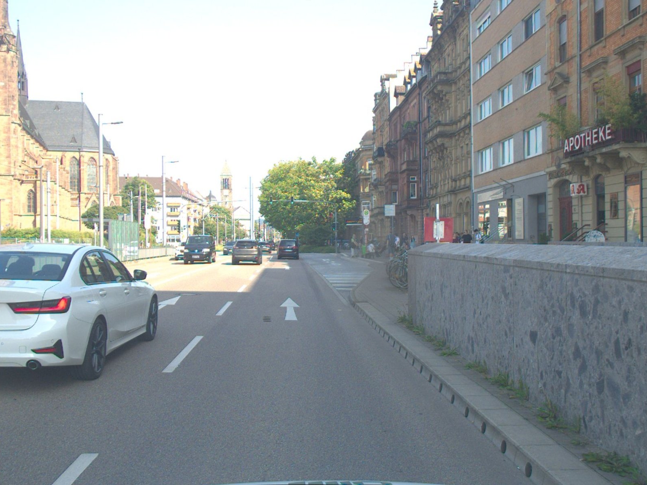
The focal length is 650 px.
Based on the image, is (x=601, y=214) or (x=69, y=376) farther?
(x=601, y=214)

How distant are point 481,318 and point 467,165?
42785 mm

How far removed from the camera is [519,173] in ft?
123

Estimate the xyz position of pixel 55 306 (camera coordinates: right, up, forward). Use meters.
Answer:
(-2.51, -0.57, 6.05)

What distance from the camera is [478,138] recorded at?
147 ft

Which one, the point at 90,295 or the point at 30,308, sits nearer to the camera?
the point at 30,308

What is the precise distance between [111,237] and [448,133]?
1053 inches

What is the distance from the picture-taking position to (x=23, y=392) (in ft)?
18.6

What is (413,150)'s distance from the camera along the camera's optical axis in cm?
6586

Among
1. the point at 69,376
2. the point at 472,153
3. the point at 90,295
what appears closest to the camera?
the point at 69,376

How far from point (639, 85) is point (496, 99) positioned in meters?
16.5

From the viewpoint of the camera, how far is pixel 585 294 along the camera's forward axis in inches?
194

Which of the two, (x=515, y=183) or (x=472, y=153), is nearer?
(x=515, y=183)

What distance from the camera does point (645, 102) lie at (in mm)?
24405

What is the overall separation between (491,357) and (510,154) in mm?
34660

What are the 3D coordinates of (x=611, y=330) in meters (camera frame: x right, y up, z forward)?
(2.00, -0.58, 4.59)

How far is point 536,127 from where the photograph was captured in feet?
116

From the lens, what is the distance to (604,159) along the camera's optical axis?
26025 mm

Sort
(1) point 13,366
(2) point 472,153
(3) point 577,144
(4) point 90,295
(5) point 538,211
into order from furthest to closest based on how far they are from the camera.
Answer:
(2) point 472,153
(5) point 538,211
(3) point 577,144
(4) point 90,295
(1) point 13,366

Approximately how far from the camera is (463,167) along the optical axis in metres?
50.2

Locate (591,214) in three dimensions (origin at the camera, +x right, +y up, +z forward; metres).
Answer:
(11.67, 1.15, 28.79)

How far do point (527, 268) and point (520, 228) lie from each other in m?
32.7

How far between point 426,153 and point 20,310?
193 ft
